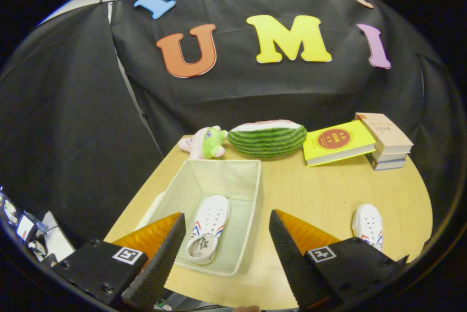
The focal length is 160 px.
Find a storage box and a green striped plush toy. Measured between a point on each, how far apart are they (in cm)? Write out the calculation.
Storage box: pixel (207, 178), depth ≈ 42.7 cm
Green striped plush toy: pixel (263, 139), depth ≈ 55.1 cm
Offset in the image plane ≈ 22.0 cm
Depth offset = 55.1 - 42.7 = 12.4 cm
Distance = sqrt(offset in the image plane^2 + depth offset^2) = sqrt(22.0^2 + 12.4^2) = 25.3 cm
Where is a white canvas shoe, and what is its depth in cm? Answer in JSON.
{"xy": [211, 217], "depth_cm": 36.5}
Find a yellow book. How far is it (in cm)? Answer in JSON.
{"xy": [342, 141], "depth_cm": 48.0}
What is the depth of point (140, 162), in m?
1.00
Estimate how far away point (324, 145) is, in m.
0.52
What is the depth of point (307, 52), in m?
0.54
